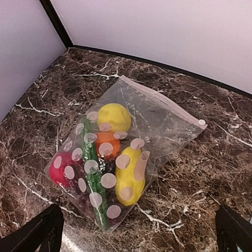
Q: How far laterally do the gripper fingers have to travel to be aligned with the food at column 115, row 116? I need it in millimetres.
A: 52 mm to the left
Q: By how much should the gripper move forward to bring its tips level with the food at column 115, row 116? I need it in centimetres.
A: 28.9 cm
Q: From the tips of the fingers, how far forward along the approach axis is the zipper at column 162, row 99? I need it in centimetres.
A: 38.3 cm
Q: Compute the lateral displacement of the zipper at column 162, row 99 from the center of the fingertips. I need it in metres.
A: 0.059 m to the right
